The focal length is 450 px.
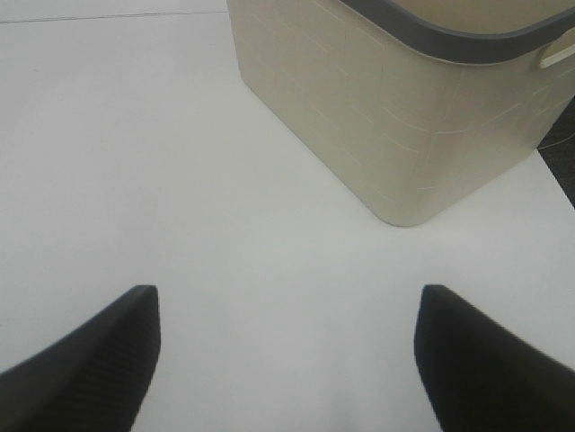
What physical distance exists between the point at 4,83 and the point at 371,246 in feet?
1.627

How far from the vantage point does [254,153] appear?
49.1 cm

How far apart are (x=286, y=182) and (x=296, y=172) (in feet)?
0.056

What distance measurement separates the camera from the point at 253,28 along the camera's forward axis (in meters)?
0.461

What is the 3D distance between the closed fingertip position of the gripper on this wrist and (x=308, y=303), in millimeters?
265

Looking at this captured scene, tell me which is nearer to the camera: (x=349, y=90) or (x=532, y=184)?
(x=349, y=90)

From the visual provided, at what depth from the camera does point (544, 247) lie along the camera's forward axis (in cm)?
41.5

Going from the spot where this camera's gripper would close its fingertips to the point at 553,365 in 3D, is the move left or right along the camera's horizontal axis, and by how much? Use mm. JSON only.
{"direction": "right", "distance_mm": 47}

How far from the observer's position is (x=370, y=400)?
1.086ft

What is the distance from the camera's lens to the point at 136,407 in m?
0.105

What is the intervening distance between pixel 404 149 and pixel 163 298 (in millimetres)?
232

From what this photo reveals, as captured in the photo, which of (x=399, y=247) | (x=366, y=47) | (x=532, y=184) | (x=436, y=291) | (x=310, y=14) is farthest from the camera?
(x=532, y=184)

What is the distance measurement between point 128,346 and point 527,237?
0.415 metres

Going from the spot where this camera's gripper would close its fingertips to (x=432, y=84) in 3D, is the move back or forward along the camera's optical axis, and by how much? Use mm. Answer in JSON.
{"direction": "forward", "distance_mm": 166}

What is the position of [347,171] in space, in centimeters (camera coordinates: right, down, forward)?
(5.8, -2.8, 43.9)

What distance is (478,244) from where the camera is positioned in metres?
0.418

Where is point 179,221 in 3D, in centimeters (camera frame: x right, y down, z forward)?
(-10.5, 2.1, 43.4)

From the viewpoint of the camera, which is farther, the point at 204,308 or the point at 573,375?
the point at 204,308

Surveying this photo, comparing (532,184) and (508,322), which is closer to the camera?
(508,322)

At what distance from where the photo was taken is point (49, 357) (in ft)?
0.265

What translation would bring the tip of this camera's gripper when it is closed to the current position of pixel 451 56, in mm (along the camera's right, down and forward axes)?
(96, -116, 146)

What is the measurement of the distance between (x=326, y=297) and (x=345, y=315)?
2.2cm

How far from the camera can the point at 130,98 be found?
0.549 meters

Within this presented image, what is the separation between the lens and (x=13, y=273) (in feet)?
1.308

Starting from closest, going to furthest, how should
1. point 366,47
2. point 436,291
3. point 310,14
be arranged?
1. point 436,291
2. point 366,47
3. point 310,14

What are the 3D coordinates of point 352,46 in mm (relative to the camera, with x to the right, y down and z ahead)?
(47, -113, 330)

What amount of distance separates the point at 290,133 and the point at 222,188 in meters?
0.107
